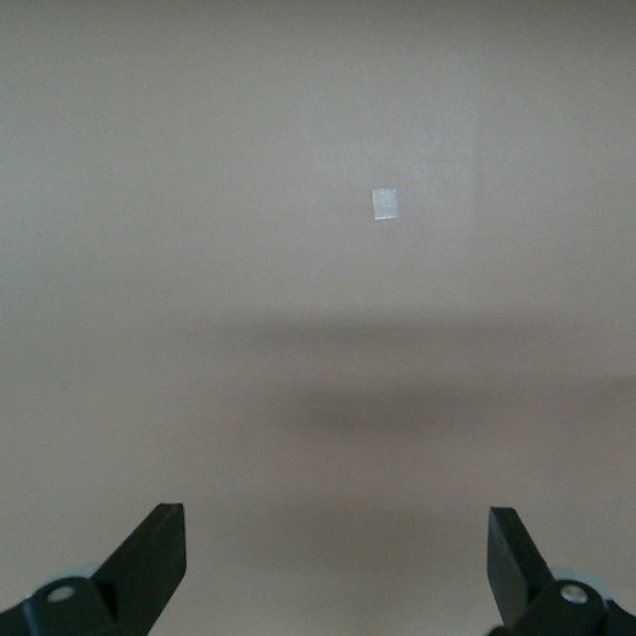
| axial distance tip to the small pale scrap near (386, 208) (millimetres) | 380 |
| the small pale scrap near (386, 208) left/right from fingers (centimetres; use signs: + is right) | 2.5 |
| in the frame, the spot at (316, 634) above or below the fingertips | below |
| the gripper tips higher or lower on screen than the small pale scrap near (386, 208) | lower |
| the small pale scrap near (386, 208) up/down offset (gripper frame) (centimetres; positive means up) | 14.8 |
